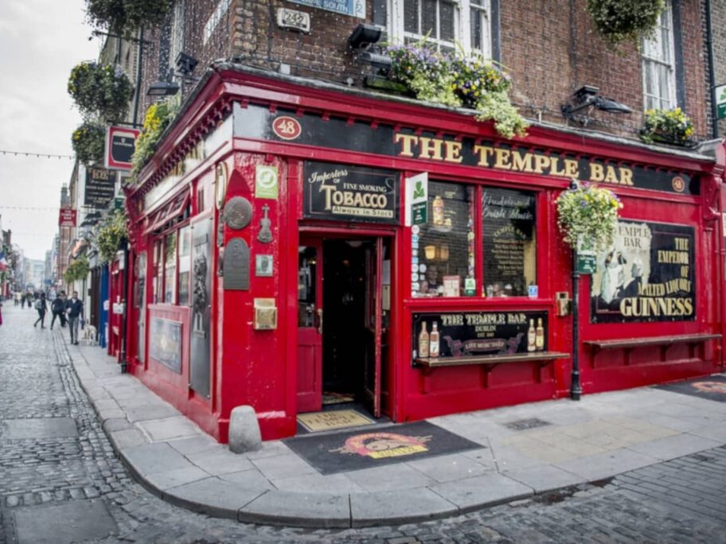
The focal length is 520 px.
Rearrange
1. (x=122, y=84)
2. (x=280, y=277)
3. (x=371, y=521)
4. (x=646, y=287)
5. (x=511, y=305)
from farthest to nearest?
(x=122, y=84) → (x=646, y=287) → (x=511, y=305) → (x=280, y=277) → (x=371, y=521)

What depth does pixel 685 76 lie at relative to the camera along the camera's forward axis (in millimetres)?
11050

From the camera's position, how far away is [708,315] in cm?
1049

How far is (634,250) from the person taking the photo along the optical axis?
9704 millimetres

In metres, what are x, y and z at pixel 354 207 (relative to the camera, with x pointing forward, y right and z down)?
(7.17, -0.11, -0.89)

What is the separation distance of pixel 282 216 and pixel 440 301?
104 inches

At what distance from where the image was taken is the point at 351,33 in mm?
7620

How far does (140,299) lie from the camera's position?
12.6m

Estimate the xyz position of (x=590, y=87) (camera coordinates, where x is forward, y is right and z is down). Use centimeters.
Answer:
(935, 413, -336)

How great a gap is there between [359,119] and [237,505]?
5.06 meters

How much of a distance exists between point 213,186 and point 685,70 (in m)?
10.3

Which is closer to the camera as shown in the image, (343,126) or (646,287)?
(343,126)

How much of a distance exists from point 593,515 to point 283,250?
14.7 ft

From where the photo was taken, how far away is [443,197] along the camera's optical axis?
26.3 ft

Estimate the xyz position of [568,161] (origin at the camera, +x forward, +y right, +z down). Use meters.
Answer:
(9.06, 3.62, -1.95)

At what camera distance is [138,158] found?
11.1m

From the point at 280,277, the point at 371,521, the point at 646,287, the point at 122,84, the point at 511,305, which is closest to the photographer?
the point at 371,521

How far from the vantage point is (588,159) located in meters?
9.28

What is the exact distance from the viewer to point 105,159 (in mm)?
11937

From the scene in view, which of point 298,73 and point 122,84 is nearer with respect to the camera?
point 298,73

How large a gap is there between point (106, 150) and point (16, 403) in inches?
228

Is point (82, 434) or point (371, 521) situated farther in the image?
point (82, 434)

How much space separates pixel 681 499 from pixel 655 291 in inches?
241
